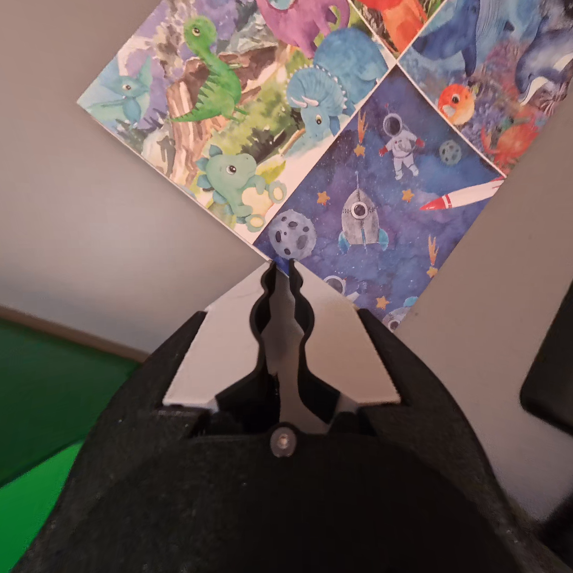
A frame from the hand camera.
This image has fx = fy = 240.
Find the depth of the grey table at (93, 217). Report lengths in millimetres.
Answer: 138 millimetres
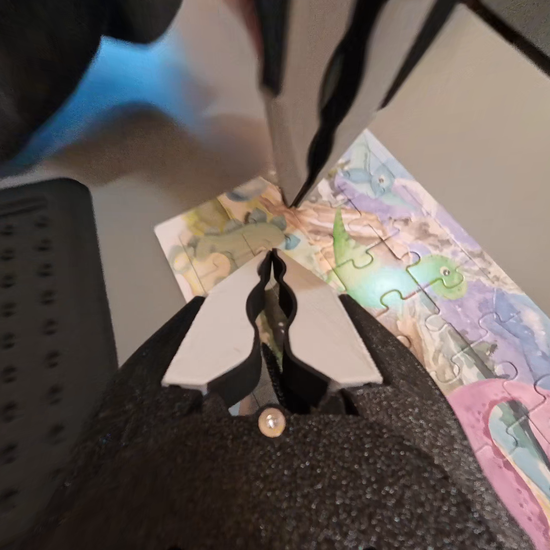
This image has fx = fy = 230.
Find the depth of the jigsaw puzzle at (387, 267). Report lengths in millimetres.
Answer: 176 millimetres
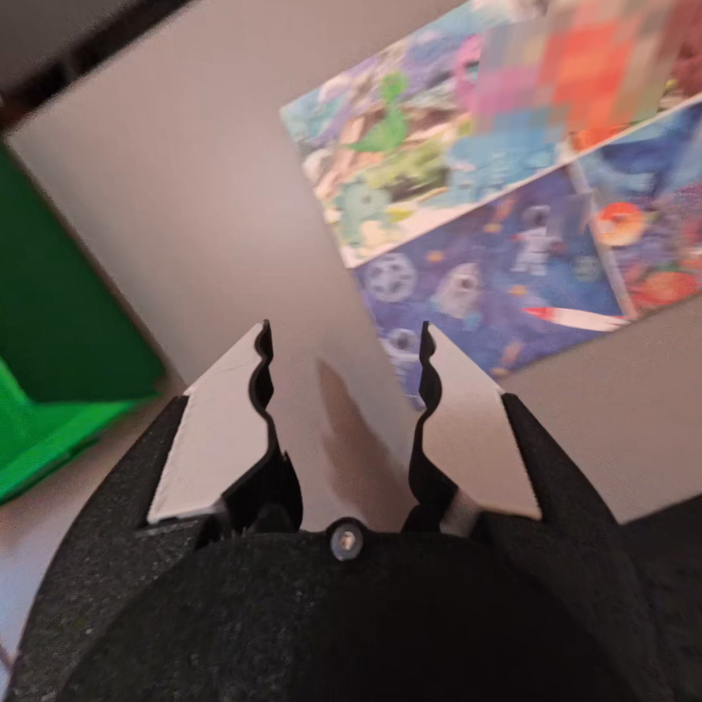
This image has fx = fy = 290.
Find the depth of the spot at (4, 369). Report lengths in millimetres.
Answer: 122 millimetres
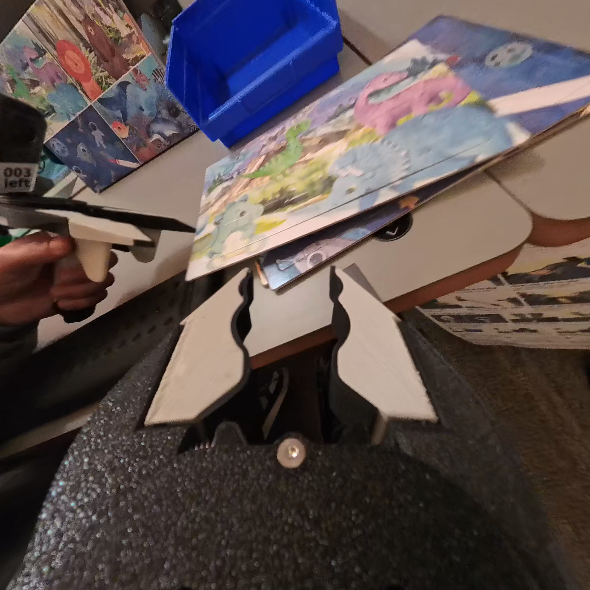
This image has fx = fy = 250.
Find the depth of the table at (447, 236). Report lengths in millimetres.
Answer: 181 millimetres
